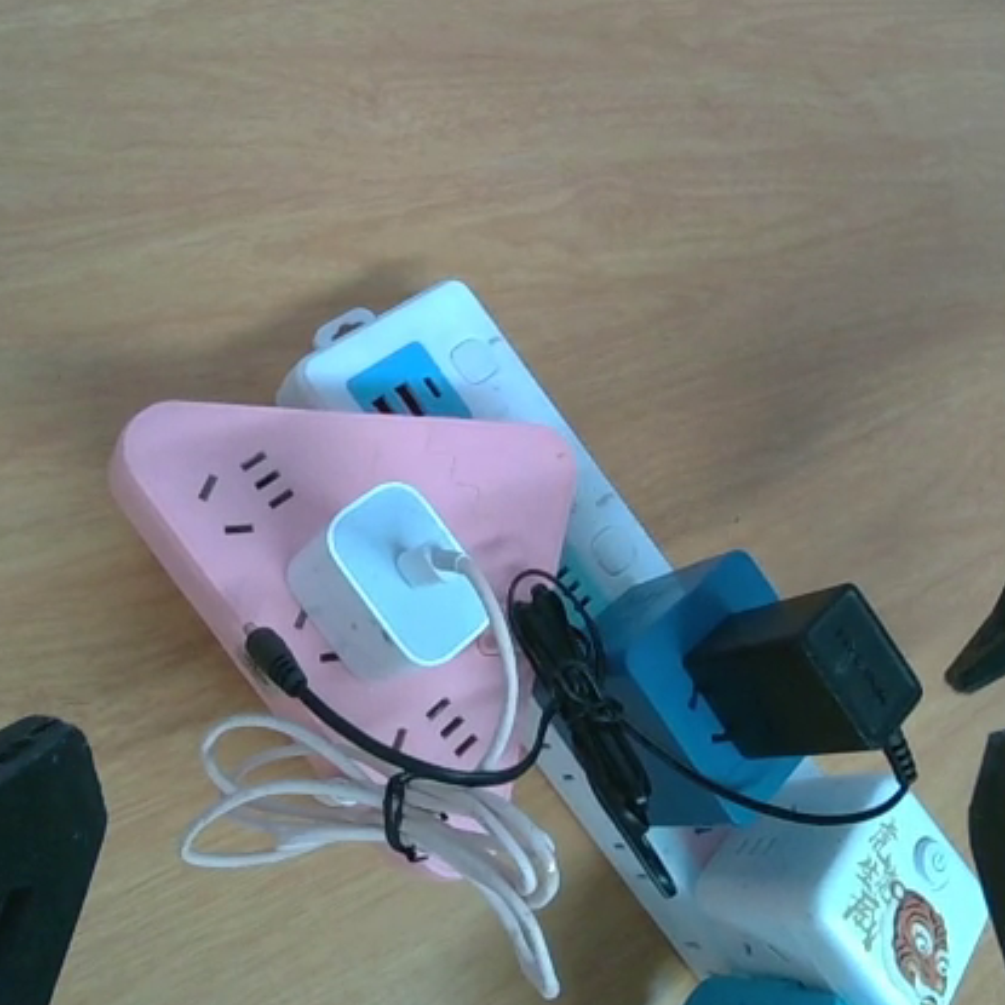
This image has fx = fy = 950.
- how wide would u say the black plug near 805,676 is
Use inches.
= 2.1
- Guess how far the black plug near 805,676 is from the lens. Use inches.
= 9.1
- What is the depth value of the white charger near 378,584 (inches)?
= 8.5
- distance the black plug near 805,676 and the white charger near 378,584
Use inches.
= 4.1
